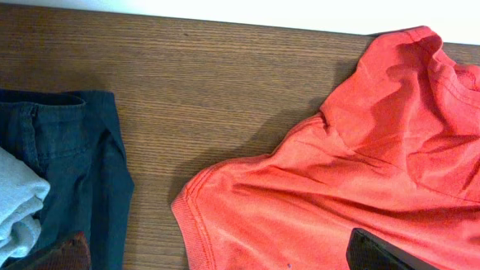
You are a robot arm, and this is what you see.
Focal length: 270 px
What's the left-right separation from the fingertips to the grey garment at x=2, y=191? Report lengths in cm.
left by 12.8 centimetres

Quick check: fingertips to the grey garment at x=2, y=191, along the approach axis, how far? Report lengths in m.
around 0.058 metres

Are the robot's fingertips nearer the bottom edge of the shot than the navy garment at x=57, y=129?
yes

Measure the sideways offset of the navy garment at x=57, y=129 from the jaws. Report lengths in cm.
left by 11.5 centimetres

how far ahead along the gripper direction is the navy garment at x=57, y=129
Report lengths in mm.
around 104 millimetres

